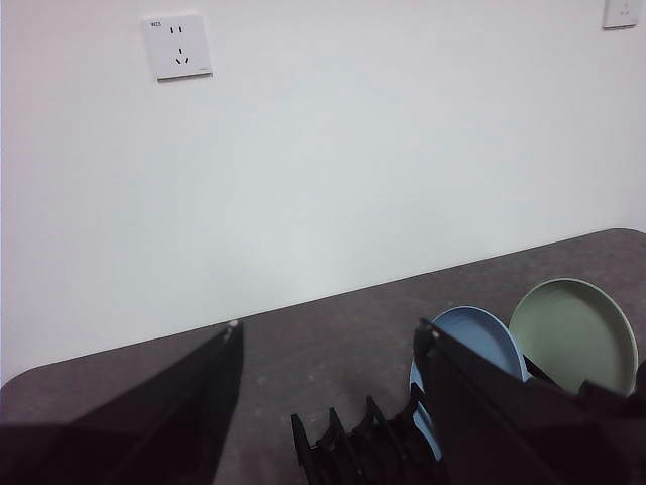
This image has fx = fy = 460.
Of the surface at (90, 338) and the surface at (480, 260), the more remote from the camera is the surface at (480, 260).
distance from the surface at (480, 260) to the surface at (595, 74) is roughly 44.2 cm
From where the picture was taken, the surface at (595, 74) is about 93.3 cm away.
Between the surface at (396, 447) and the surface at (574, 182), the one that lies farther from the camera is the surface at (574, 182).
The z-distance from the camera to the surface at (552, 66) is 90.3 cm.
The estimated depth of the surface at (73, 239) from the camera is 78.6 cm.
